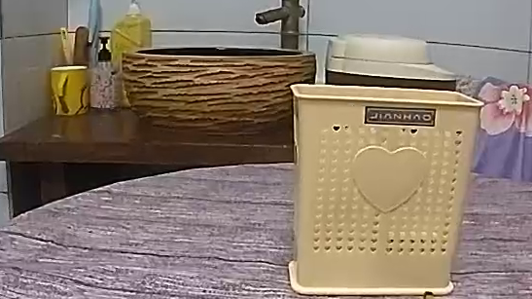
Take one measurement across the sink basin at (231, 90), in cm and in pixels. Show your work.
Real span ≈ 14.1 cm
Edge pixels: (218, 128), (220, 48)
Apparent span = sqrt((220 - 218)^2 + (128 - 48)^2) = 80 px
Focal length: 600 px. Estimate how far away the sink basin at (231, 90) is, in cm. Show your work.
Depth = focal length * real span / apparent span = 600 * 14.1 / 80 = 105.8 cm
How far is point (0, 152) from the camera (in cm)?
102.6
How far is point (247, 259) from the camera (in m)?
0.519
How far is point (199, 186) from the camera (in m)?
0.727
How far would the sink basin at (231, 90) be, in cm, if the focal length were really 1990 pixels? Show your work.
Depth = focal length * real span / apparent span = 1990 * 14.1 / 80 = 350.7 cm
